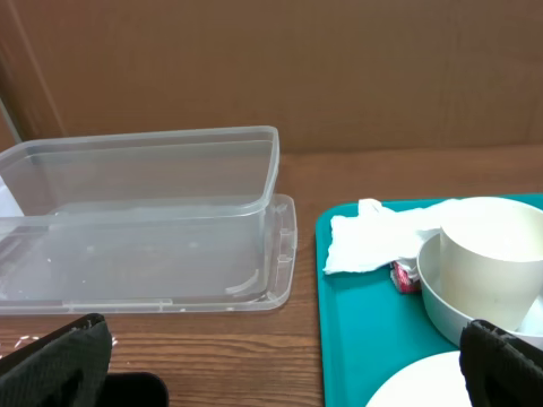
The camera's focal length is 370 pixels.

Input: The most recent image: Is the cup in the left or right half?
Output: right
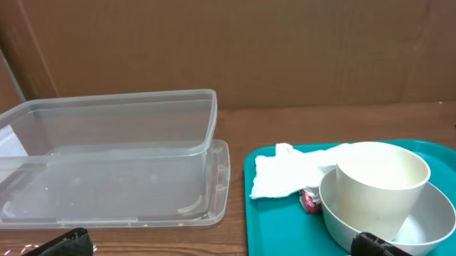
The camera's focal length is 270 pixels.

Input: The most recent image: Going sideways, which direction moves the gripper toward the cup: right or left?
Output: right
